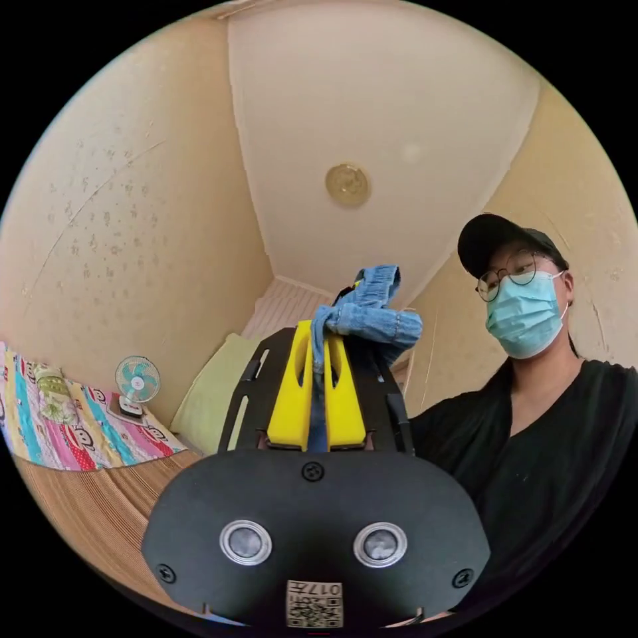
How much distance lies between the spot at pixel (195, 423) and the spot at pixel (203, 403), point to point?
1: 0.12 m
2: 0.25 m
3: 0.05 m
2
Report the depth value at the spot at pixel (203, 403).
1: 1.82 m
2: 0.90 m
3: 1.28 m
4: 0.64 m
1
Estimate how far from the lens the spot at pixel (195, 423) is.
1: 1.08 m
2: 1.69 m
2
